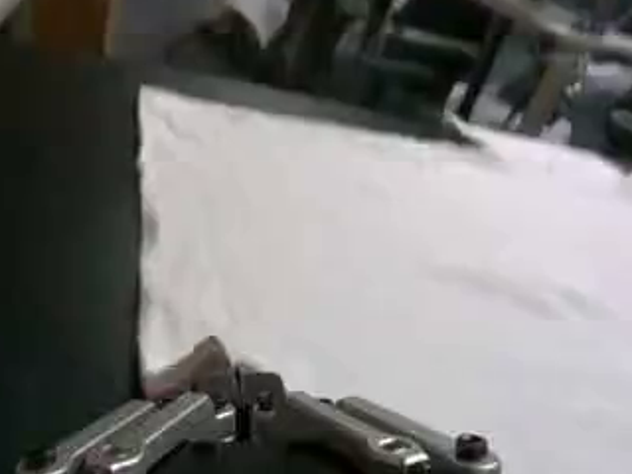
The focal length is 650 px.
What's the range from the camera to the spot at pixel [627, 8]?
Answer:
about 191.7 cm
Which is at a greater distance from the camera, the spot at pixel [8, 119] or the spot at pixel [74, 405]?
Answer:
the spot at pixel [8, 119]
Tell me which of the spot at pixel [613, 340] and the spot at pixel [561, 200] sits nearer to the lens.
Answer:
the spot at pixel [613, 340]
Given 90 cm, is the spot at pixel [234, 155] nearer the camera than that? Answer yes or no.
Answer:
yes
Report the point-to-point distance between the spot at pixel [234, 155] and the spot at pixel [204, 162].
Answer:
about 3.3 cm
